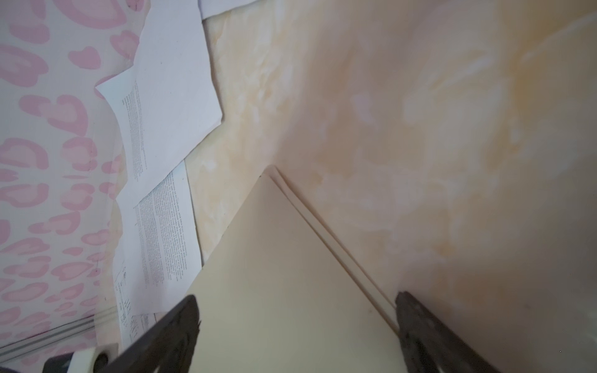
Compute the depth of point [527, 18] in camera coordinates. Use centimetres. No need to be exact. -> 7 centimeters
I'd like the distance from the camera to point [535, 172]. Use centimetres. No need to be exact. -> 7 centimeters
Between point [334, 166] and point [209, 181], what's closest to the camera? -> point [334, 166]
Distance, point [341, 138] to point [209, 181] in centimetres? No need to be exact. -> 14 centimeters
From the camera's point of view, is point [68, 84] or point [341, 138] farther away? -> point [68, 84]
